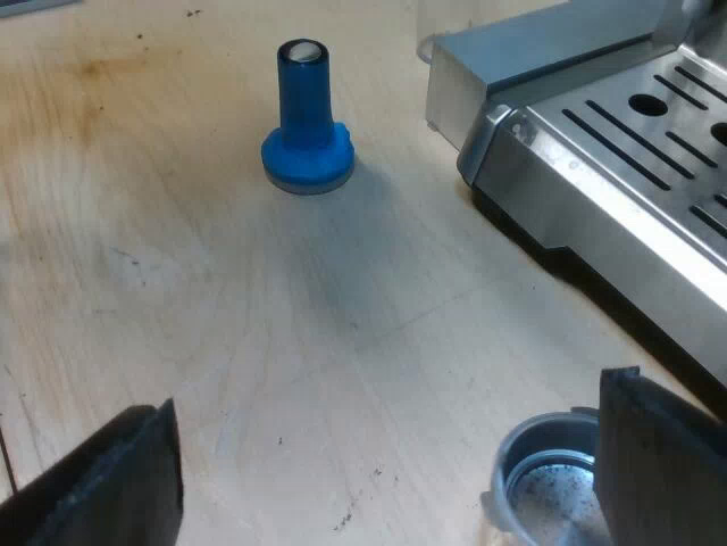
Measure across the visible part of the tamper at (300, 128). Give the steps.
True size ~ 7.5 cm
Edges: (280, 48), (317, 192)
Size in pixels = sqrt((317 - 280)**2 + (192 - 48)**2) = 149 px
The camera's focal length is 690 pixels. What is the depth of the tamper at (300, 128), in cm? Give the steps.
Distance = focal length * true size / size in pixels = 690 * 7.5 / 149 = 34.7 cm
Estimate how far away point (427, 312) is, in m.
0.322
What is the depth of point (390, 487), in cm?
26.4
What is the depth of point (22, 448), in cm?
26.8
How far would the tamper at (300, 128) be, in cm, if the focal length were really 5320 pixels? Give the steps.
Distance = focal length * true size / size in pixels = 5320 * 7.5 / 149 = 267.8 cm
